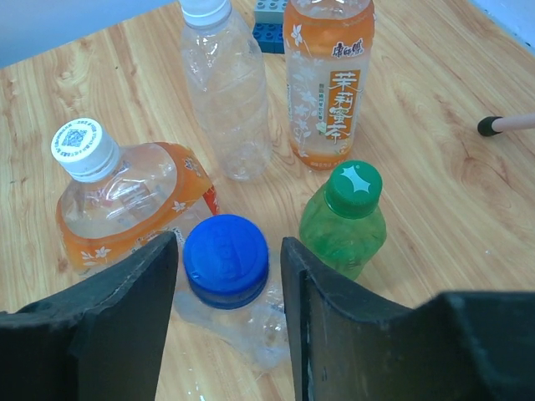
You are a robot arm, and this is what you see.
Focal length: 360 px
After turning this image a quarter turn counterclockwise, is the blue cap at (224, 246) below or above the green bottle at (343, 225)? below
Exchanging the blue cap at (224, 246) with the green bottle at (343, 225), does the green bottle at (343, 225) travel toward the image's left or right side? left
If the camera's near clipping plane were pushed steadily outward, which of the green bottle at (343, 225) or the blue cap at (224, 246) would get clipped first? the blue cap
